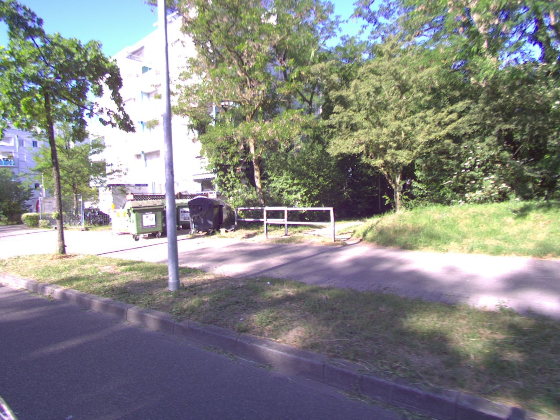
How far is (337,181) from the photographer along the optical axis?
61.6ft

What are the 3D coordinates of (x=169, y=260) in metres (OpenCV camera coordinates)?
(-2.79, 1.24, 8.61)

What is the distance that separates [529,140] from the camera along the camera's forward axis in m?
13.0

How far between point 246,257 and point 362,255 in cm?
270

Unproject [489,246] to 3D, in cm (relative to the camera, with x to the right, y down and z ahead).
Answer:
(449, 76, 791)

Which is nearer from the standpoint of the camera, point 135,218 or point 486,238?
point 486,238

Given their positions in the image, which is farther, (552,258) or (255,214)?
(255,214)

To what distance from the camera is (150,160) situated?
33.0m

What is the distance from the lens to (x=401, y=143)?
12.2 meters

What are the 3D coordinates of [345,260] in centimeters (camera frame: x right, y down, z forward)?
(139, 105, 758)

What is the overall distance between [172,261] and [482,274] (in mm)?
6431

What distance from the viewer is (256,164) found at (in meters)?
15.6

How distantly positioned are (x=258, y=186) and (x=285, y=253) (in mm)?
10530

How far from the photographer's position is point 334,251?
866 cm

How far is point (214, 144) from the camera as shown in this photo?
48.8ft

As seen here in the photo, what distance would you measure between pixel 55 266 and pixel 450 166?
585 inches

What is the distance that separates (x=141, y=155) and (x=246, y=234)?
77.1ft

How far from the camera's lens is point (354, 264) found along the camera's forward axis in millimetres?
7232

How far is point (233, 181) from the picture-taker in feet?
58.4

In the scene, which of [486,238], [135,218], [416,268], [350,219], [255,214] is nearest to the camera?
[416,268]

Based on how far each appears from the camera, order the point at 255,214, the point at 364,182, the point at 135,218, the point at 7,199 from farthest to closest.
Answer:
the point at 7,199 → the point at 364,182 → the point at 255,214 → the point at 135,218

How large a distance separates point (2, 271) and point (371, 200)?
19251 mm

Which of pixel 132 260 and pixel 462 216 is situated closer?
pixel 132 260
